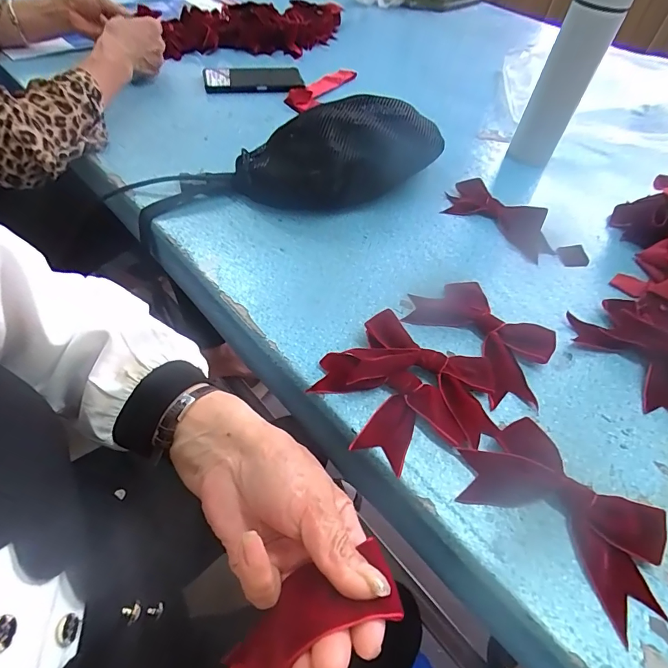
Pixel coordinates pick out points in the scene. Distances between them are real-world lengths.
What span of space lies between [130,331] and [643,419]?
425mm

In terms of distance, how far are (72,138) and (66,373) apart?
1.252 ft

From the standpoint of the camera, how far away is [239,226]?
47.4 centimetres

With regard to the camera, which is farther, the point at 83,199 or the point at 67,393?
the point at 83,199

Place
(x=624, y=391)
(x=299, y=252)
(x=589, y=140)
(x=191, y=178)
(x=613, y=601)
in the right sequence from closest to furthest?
(x=613, y=601) → (x=624, y=391) → (x=299, y=252) → (x=191, y=178) → (x=589, y=140)

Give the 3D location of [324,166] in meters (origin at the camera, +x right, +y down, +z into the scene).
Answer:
(-0.010, -0.186, 0.462)

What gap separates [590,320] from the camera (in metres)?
0.434

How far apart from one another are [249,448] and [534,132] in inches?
25.02

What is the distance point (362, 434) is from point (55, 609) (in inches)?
8.25

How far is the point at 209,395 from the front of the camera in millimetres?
266

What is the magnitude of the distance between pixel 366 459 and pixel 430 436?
55mm

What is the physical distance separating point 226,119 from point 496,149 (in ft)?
1.376

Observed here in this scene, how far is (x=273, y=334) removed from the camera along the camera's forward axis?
38.4cm

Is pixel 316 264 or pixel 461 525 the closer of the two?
pixel 461 525

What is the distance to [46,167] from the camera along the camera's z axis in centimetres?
49.6

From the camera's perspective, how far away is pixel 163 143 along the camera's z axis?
1.903 ft

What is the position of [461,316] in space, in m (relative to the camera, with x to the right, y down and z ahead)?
(0.125, -0.017, 0.404)

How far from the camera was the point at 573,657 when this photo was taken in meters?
0.253

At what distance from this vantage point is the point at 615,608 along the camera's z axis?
10.66 inches

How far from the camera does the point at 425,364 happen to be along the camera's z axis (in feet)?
1.182

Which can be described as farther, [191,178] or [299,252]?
[191,178]

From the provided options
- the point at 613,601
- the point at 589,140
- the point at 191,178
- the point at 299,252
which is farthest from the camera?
the point at 589,140

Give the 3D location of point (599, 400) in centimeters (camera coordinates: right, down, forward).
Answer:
(23.7, 5.9, 37.0)
